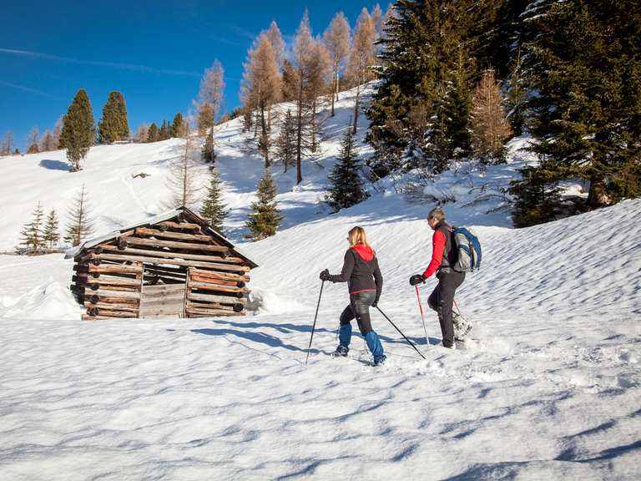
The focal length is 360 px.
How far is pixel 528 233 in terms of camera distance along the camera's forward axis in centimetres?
1513

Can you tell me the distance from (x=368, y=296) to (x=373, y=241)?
14.6m

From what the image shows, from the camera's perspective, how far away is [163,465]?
113 inches

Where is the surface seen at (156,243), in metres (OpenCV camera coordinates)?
(-5.89, 0.10, 12.95)

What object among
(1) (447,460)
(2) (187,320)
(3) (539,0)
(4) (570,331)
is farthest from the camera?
(3) (539,0)

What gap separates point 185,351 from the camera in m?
6.96

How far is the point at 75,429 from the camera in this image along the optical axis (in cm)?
359

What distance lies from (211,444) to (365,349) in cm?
371

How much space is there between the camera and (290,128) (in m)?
40.3

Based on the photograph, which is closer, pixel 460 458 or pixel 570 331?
pixel 460 458

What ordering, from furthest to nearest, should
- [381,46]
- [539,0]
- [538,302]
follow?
[381,46], [539,0], [538,302]

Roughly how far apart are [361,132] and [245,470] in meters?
46.6

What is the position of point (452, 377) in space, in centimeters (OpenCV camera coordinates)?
(180, 186, 491)

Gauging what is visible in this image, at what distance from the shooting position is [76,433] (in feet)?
11.5

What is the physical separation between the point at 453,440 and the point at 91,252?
12922 mm

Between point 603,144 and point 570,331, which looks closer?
point 570,331

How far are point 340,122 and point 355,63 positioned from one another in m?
13.1

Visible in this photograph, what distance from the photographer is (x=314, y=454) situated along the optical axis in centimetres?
310

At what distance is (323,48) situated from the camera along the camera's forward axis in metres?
56.9

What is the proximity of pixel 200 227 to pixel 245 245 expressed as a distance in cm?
1498

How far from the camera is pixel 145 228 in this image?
13000 millimetres

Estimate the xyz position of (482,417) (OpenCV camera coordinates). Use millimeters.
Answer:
(1648, 1810, 3678)
